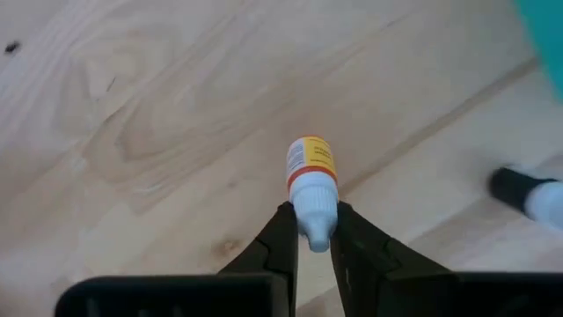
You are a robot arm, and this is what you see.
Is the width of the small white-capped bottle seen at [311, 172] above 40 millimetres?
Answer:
No
